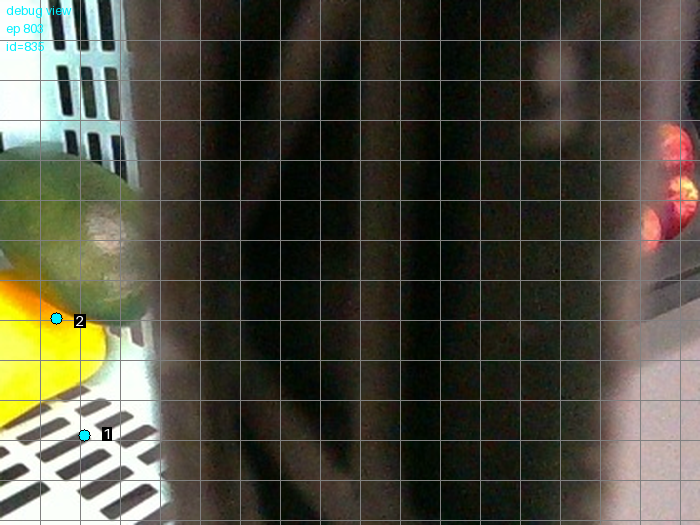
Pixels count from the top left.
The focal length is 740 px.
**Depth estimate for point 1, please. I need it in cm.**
~28.2 cm

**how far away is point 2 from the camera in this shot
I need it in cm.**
~28.6 cm

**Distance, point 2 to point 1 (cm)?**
~4.8 cm

